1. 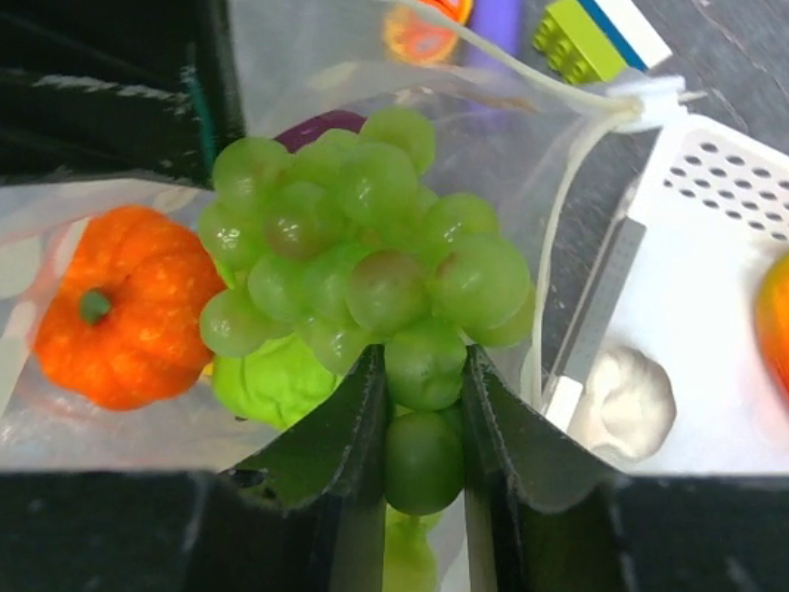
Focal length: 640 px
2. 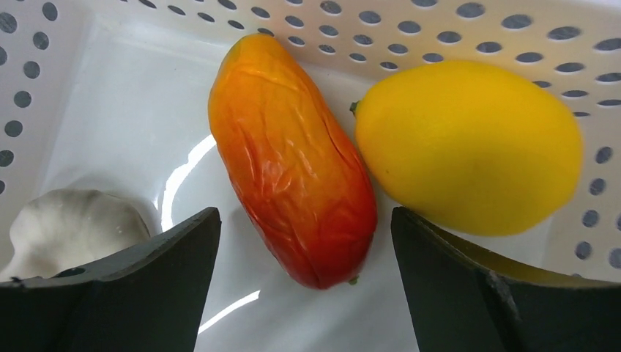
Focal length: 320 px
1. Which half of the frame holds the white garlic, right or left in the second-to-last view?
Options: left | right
right
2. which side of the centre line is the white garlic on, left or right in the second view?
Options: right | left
left
